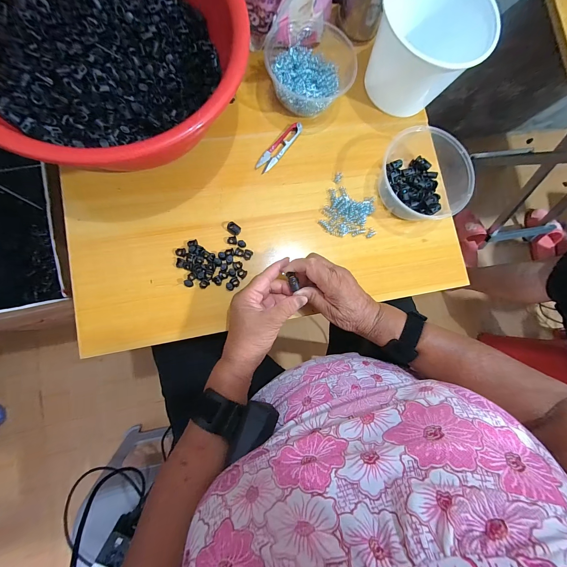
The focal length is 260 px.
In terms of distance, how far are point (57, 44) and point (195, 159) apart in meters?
0.198

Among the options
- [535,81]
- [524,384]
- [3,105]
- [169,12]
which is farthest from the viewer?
[535,81]

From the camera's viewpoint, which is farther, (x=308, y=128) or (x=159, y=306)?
(x=308, y=128)

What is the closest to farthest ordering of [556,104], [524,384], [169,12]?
1. [524,384]
2. [169,12]
3. [556,104]

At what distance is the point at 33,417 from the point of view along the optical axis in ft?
2.459

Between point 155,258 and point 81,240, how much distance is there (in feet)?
0.331

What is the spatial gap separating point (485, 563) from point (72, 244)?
20.04 inches

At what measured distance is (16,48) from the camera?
323 millimetres

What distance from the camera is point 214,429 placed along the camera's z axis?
0.273 meters

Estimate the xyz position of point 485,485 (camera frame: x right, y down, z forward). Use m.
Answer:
(0.126, 0.126, 0.160)

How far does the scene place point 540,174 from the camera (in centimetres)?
79.0

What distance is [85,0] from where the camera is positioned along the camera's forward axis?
343mm

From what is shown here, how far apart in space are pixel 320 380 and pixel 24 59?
53.0cm

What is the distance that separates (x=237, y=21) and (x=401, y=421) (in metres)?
0.470

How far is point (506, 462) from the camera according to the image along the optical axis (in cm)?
17.0

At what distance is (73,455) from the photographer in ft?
2.519

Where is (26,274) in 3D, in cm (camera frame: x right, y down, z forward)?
(-74.1, -2.7, 75.4)

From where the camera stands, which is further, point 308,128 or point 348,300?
point 308,128

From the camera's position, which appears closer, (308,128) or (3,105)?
(3,105)

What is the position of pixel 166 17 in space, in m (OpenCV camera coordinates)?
(-0.165, -0.372, 0.376)

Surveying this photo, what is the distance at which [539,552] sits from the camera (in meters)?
0.130

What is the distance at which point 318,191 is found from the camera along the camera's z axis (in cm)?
42.8

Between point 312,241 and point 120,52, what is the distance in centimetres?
36.6
